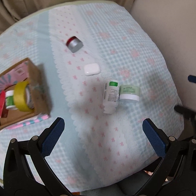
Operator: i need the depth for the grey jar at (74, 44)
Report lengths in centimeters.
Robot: 28.8 cm
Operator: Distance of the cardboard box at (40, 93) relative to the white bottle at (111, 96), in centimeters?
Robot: 21.9 cm
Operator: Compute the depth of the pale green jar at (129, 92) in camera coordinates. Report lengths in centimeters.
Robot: 26.5 cm
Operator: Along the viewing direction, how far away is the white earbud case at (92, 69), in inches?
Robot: 12.1 in
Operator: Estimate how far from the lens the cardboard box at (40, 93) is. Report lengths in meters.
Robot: 0.236 m
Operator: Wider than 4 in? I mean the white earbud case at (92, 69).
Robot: no
